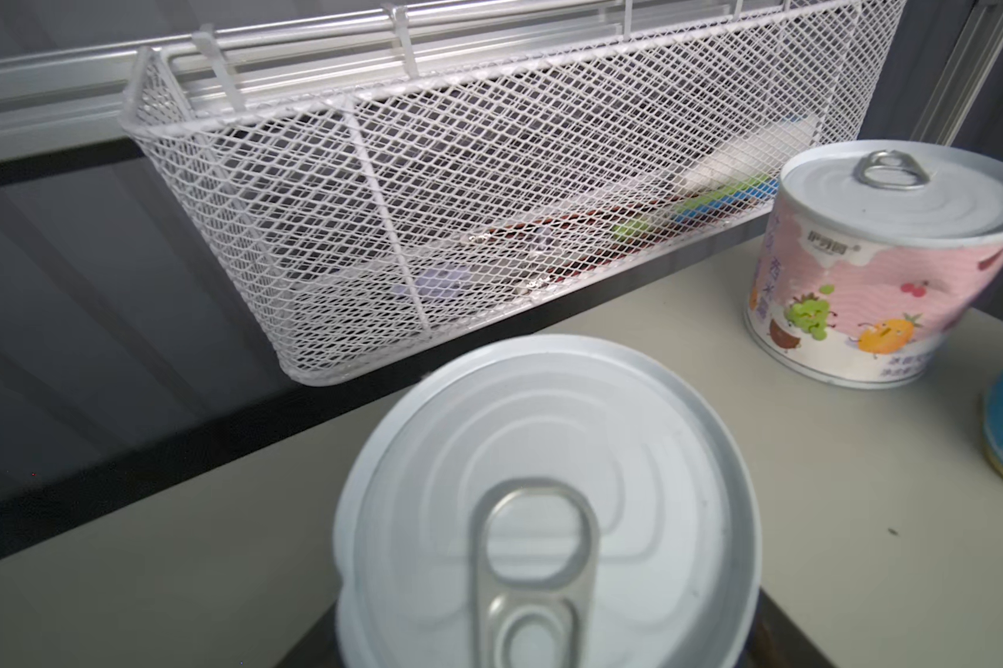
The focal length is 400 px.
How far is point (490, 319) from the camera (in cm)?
20.5
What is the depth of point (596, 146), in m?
0.18
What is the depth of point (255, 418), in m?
0.32
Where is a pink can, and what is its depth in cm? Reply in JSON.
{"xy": [899, 223], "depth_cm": 13.0}
